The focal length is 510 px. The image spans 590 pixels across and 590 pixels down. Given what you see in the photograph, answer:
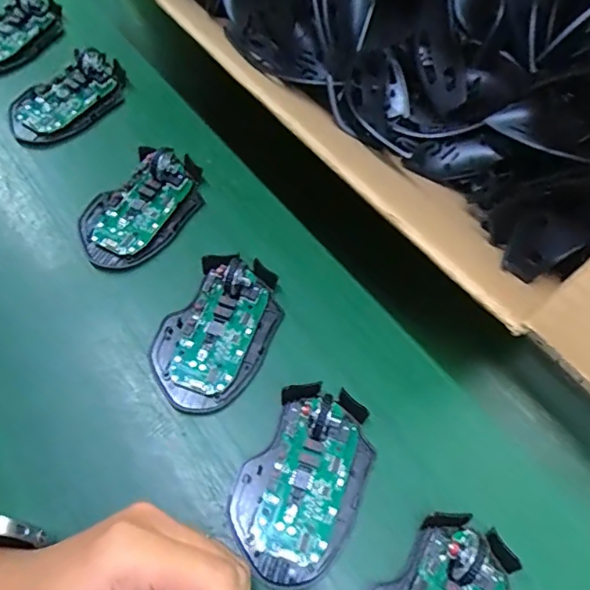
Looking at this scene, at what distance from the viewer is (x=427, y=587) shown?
0.928ft

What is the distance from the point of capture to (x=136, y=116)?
18.95 inches

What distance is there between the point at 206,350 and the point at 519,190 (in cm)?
22.9

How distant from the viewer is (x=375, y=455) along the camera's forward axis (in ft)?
1.075

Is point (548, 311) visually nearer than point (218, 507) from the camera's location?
Yes

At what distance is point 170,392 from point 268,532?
0.355 ft

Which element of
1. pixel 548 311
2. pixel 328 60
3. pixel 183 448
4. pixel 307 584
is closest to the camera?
pixel 548 311

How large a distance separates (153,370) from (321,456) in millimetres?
126

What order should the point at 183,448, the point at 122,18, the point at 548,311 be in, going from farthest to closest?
1. the point at 122,18
2. the point at 183,448
3. the point at 548,311

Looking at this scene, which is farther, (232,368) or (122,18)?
(122,18)

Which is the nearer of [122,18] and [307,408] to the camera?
[307,408]

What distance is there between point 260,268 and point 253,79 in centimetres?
12.9

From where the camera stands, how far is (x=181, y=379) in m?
0.339

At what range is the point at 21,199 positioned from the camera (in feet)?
1.347

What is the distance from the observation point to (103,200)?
40.6 cm

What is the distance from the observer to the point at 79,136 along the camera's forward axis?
0.454m

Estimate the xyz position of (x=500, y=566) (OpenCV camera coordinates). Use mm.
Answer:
(119, 157, 295)

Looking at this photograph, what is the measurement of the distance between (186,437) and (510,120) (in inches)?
11.50

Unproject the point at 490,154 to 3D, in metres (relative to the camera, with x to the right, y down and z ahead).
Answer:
(0.133, -0.096, 0.350)

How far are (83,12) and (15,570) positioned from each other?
0.545 m

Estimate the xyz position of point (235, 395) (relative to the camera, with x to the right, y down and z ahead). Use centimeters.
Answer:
(-4.0, 6.7, 34.1)

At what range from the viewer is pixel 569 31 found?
0.308 meters

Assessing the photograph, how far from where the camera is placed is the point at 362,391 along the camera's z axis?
0.346 meters
